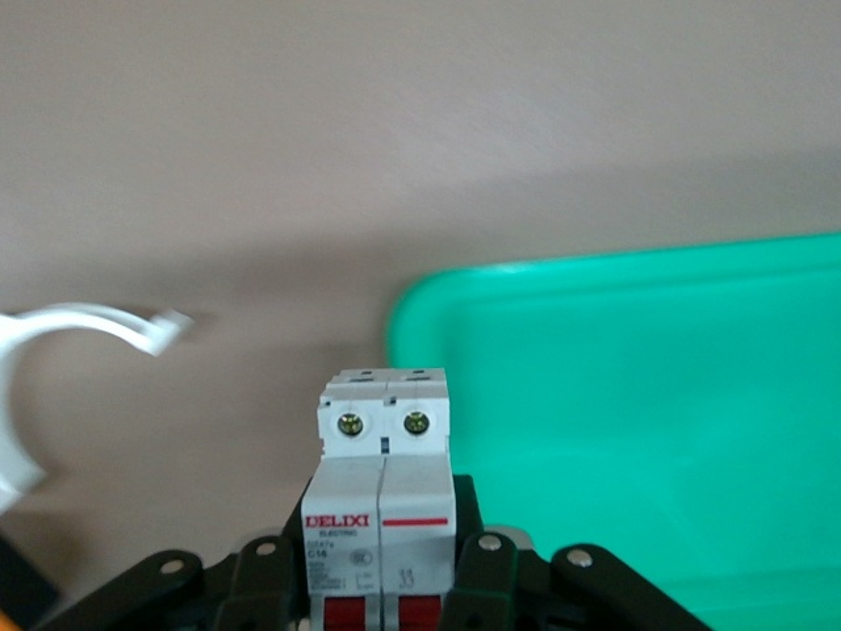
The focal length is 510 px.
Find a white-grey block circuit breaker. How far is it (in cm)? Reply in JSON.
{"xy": [377, 509], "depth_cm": 11.8}
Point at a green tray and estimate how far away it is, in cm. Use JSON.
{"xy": [647, 397], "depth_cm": 29.3}
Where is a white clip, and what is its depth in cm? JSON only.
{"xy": [150, 335], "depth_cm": 26.3}
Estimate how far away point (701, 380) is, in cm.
29.2
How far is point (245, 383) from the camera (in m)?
0.283
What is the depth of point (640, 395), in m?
0.292
